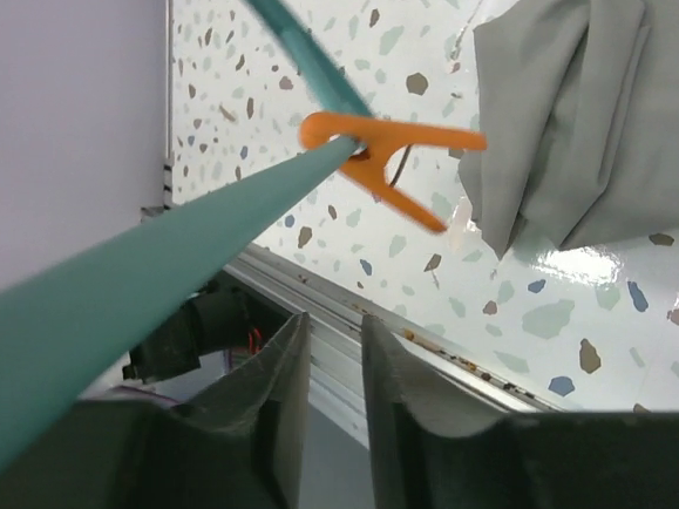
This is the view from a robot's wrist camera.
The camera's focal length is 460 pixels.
viewer distance to pixel [427, 284]: 33.2 centimetres.
pixel [427, 284] to pixel [486, 399] dist: 8.7 centimetres.
distance pixel [450, 495] to pixel [325, 214]: 35.7 centimetres.
pixel [486, 399] depth value: 30.2 centimetres.
deeper object, pixel [92, 47] vs pixel [325, 214]: Pixel [92, 47].
